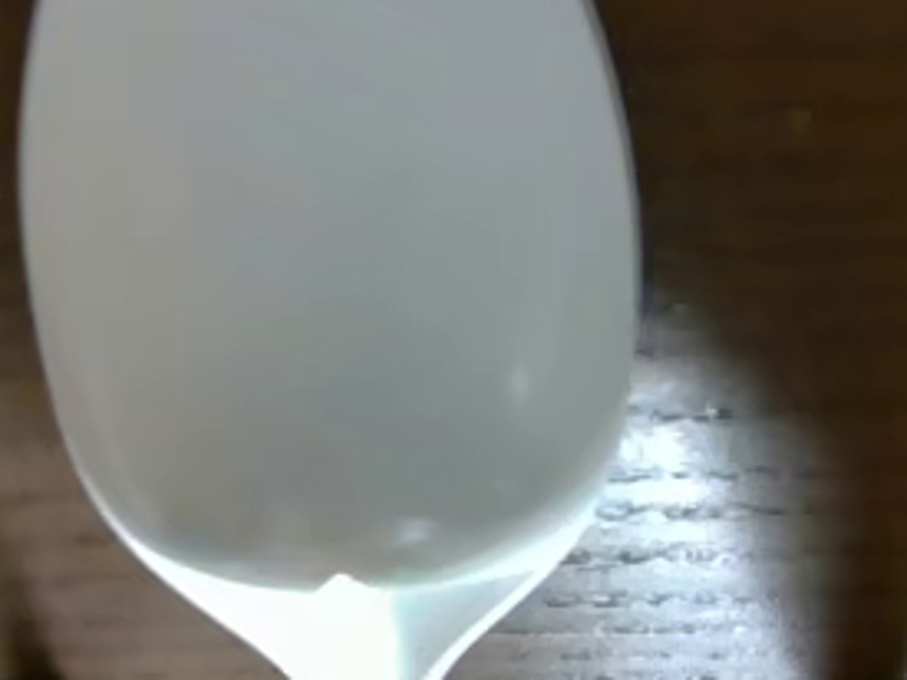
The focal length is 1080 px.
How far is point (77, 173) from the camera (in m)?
0.062
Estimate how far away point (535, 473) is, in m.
0.072
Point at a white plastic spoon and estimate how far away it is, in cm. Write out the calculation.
Position in the image: (334, 249)
Endpoints: (47, 369), (628, 369)
Size in the image = 628 - 47 = 581 px
Real size ≈ 3.7 cm
Distance = focal length · real size / size in the image = 1080 · 3.7 / 581 = 6.9 cm
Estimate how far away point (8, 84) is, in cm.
6.1
